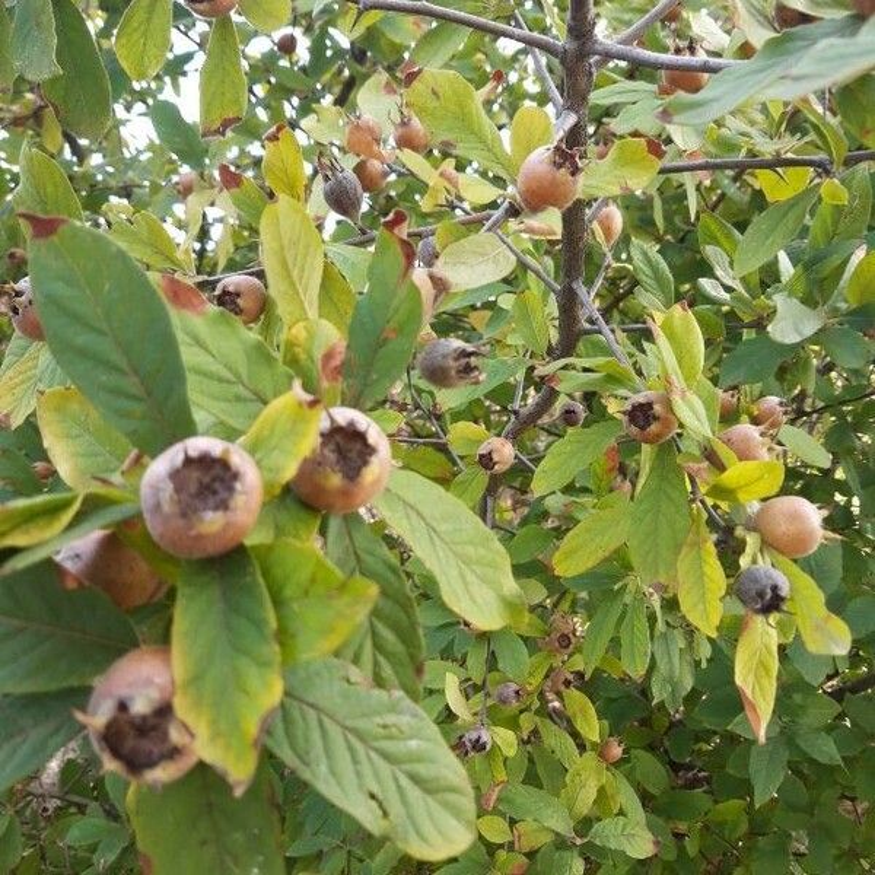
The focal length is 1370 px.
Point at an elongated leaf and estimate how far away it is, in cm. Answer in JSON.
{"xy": [111, 333], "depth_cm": 47.0}
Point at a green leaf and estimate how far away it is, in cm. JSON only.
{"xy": [226, 662], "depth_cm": 42.4}
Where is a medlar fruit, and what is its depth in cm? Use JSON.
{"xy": [139, 719], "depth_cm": 42.2}
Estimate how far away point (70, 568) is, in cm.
46.6
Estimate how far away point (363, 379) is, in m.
0.52
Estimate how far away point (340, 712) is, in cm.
45.8
